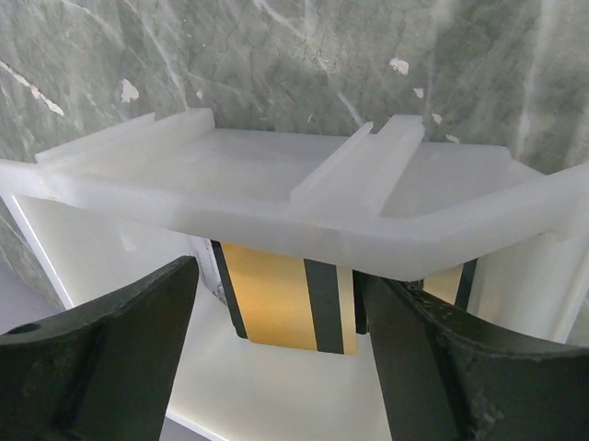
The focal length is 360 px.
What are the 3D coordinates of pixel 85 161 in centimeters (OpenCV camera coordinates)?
(-6.6, -2.0, 11.4)

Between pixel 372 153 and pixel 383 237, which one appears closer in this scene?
pixel 383 237

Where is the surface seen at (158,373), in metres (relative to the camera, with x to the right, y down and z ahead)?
(-0.037, 0.041, 0.097)

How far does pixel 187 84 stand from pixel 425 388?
0.152m

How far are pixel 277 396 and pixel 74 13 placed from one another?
0.205m

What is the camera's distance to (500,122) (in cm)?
11.4

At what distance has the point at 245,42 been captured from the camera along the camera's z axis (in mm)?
140

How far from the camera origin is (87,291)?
151 millimetres

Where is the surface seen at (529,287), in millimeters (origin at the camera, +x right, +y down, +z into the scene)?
(63, 17, 95)

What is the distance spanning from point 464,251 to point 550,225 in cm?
2.5

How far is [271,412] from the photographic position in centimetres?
15.1

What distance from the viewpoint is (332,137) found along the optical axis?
142mm

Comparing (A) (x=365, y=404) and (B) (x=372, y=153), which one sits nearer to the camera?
(B) (x=372, y=153)

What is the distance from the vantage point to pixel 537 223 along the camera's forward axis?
0.237ft

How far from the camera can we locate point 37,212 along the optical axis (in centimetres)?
12.7

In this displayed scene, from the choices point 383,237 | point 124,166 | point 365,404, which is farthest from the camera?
point 365,404

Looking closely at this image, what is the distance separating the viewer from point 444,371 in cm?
7.1

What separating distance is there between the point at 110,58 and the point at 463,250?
0.187m

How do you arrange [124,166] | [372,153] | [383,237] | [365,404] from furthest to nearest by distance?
[365,404]
[124,166]
[372,153]
[383,237]

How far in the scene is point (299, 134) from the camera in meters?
0.148

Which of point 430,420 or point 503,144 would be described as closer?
point 430,420

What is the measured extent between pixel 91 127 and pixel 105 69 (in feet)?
0.141
